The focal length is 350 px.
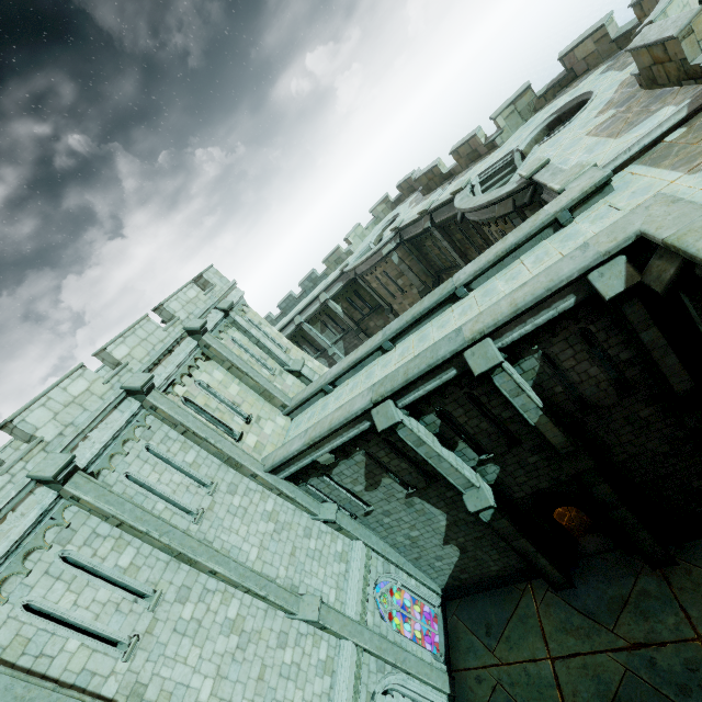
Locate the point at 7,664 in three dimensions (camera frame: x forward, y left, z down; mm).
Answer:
(6691, 6555, 5970)

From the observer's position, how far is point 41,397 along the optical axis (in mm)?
9242

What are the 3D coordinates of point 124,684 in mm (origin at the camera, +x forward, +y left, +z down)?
(7641, 4931, 7271)

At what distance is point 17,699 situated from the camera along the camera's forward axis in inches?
245

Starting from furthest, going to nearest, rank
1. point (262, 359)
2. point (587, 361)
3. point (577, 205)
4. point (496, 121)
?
point (496, 121) → point (262, 359) → point (577, 205) → point (587, 361)

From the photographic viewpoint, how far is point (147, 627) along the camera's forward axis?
27.6 ft

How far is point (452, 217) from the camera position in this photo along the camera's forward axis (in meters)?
20.9

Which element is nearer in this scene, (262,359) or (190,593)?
(190,593)

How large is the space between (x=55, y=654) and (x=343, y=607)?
8.02 m

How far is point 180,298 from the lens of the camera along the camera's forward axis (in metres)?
14.7

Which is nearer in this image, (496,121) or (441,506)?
(441,506)

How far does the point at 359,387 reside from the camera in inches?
504

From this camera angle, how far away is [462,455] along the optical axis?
449 inches

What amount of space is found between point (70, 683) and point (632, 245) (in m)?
14.4

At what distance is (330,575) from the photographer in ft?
40.8

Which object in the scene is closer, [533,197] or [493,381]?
[493,381]

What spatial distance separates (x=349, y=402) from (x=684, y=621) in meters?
11.5

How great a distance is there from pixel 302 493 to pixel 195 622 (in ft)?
16.4

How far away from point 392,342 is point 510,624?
37.7 ft

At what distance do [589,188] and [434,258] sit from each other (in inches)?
645

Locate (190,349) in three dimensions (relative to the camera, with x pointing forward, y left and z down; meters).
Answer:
(13.59, 6.22, -0.06)

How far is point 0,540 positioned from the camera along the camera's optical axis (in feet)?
24.1

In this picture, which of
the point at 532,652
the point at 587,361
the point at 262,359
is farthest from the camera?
the point at 262,359
